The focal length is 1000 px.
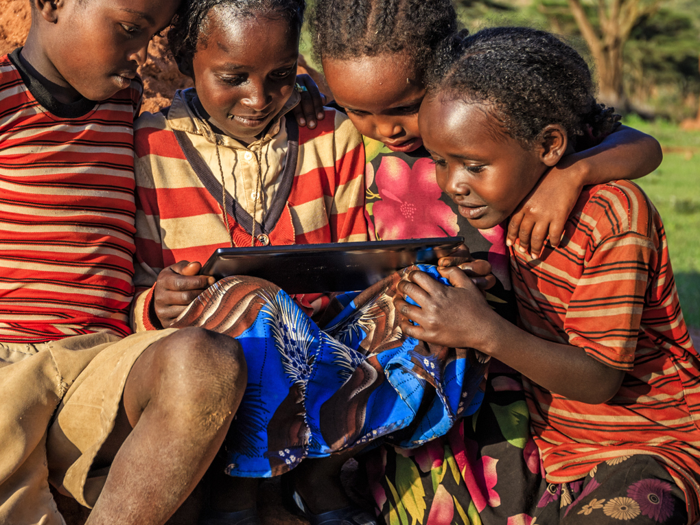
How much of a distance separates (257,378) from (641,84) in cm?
3233

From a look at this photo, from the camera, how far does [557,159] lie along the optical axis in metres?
2.34

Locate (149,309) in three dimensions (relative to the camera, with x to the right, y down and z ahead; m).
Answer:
(-0.46, 0.11, 2.25)

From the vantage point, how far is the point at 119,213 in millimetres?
2353

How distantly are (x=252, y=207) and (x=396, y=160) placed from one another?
0.39m

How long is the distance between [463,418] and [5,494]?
1095mm

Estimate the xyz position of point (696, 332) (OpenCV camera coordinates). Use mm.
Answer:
(1971, 397, 5990)

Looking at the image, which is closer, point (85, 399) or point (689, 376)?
point (85, 399)

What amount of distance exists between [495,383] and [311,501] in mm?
542

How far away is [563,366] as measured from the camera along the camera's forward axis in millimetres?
2194

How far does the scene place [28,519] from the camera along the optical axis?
186cm

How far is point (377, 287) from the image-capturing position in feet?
7.64

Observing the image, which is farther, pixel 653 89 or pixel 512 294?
pixel 653 89

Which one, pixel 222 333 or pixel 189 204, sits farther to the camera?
pixel 189 204

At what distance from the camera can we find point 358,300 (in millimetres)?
2379

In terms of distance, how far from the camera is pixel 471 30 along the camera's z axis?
2756 mm

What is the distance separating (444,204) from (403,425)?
638mm

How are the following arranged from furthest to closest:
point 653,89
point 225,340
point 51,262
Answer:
point 653,89 > point 51,262 > point 225,340

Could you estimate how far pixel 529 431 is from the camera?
2.53m

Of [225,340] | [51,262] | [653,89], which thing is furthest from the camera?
[653,89]

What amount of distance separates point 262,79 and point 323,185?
349mm

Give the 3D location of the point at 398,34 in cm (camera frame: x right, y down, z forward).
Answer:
(12, -56, 245)

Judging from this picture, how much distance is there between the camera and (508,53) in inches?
90.3
